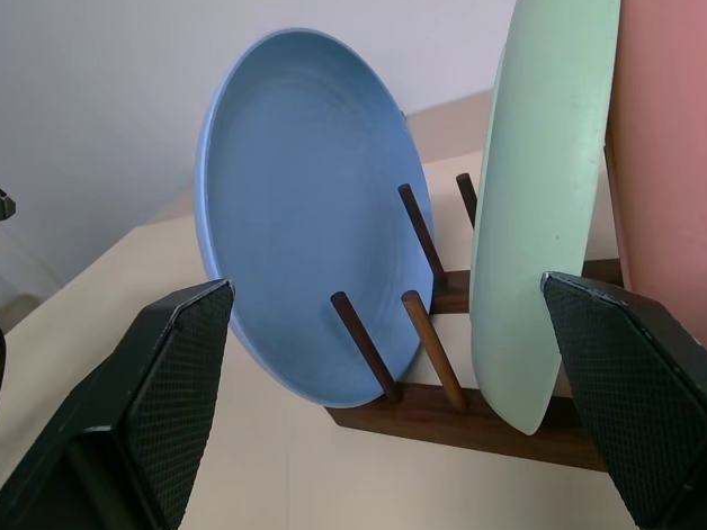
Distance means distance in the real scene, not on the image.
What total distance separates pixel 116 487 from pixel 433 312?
0.885 ft

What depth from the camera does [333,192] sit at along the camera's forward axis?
0.260 m

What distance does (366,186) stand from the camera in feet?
0.931

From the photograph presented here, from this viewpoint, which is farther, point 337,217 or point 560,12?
point 337,217

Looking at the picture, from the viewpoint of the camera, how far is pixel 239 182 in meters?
0.198

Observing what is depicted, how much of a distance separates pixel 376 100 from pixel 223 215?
140 millimetres

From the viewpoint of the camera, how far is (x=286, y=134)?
0.229 m

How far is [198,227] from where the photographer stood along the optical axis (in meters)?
0.161

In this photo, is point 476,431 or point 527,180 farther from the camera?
point 476,431

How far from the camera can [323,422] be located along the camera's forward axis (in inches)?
10.98

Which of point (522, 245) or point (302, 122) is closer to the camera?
point (522, 245)

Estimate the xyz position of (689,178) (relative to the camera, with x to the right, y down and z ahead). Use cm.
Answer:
(8.1, -2.1, 10.7)

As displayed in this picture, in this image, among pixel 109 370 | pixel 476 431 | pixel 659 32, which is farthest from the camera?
pixel 476 431

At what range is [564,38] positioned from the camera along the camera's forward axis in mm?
105

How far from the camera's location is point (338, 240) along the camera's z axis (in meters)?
0.258

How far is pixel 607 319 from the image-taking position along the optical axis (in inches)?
3.08

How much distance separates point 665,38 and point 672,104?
0.014 metres

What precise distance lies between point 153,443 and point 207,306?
0.029m

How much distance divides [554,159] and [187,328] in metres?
0.091

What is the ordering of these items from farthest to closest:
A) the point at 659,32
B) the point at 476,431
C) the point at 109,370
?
the point at 476,431 > the point at 659,32 > the point at 109,370

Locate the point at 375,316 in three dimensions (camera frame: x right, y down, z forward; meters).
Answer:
(0.013, 0.032, 0.276)

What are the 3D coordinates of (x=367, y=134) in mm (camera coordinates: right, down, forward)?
(9, -83, 282)

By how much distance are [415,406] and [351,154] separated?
152 mm
